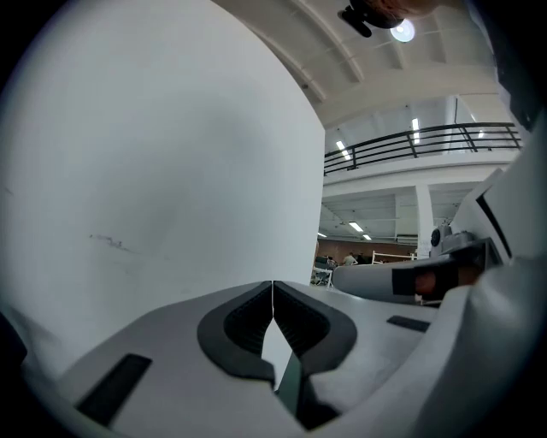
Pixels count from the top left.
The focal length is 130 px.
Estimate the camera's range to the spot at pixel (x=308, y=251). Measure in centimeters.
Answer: About 64.9 centimeters.
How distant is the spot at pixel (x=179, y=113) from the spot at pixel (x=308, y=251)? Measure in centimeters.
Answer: About 76.7 centimeters.
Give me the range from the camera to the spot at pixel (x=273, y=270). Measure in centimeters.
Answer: About 49.3 centimeters.
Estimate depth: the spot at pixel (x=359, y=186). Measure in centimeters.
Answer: About 211.3 centimeters.
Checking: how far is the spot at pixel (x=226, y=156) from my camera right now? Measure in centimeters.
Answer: About 37.1 centimeters.
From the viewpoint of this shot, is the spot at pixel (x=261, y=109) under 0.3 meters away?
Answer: Nope.
